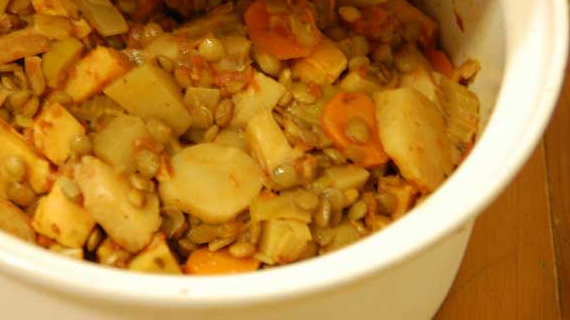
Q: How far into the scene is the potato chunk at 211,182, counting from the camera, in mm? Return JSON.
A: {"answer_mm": 342}
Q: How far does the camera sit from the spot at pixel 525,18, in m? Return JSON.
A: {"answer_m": 0.349}
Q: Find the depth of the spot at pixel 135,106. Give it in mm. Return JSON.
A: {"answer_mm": 359}
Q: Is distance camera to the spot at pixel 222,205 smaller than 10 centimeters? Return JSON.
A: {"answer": false}
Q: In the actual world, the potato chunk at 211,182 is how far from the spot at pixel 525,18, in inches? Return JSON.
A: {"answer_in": 4.3}
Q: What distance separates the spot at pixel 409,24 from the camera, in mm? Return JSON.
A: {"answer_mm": 401}
